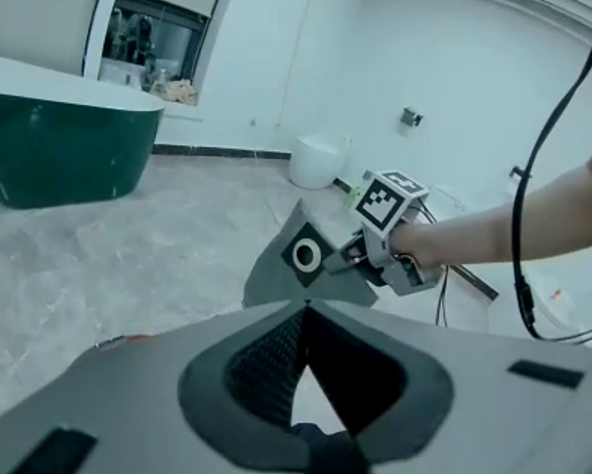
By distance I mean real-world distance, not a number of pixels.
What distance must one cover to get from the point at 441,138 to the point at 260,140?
181.2 centimetres

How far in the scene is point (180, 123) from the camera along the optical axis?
1.57 metres

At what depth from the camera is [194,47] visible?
1.35 meters

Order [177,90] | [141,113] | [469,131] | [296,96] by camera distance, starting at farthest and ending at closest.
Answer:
[296,96]
[469,131]
[177,90]
[141,113]

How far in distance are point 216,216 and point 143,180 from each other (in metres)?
0.57

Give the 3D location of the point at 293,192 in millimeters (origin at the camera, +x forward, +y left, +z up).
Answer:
(2010, 28, 396)

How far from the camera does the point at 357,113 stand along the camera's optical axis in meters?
2.17

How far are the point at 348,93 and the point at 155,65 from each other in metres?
1.95

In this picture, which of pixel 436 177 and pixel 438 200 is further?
pixel 436 177

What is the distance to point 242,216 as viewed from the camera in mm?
1442

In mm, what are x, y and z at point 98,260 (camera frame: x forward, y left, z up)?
(792, 821, -130)

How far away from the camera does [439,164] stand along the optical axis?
6.000 ft

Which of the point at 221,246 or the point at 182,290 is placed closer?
the point at 182,290

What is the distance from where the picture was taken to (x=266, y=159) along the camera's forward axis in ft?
7.93

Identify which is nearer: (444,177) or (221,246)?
(221,246)

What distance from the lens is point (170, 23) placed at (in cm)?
110.8

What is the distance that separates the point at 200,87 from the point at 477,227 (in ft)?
6.49

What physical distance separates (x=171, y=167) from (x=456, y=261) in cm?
181.1

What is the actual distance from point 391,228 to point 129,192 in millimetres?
1423

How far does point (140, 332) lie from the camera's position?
0.69m

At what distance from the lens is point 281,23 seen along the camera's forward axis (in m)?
1.43

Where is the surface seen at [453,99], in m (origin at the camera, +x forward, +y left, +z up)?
(1.563, -1.452, 1.196)

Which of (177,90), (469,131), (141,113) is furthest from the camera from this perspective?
(469,131)
